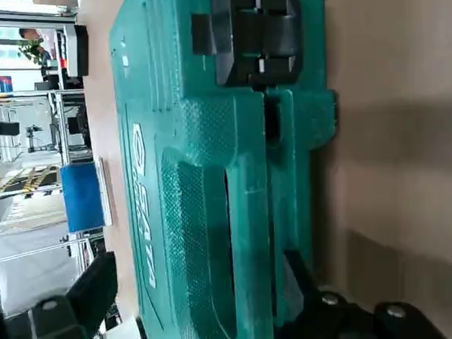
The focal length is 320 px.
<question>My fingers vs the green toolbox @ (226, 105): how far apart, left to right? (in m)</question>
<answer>0.012 meters to the right</answer>
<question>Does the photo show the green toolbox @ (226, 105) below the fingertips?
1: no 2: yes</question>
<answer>1</answer>
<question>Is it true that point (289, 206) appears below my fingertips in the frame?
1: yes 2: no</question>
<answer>2</answer>
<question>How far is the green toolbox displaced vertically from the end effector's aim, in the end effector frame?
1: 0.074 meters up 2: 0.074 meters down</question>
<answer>1</answer>
